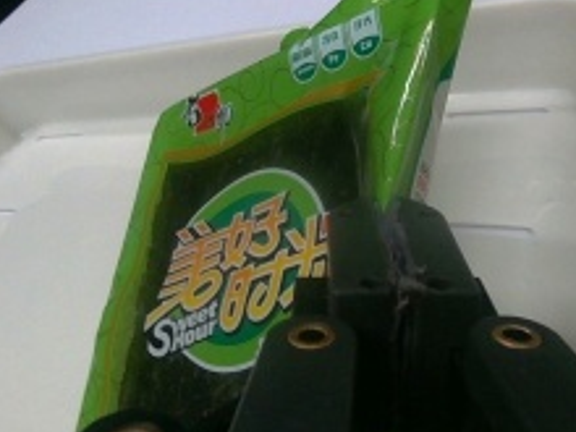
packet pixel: [242, 250]
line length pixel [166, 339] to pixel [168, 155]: 64 mm
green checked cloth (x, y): not visible
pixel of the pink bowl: pink bowl not visible
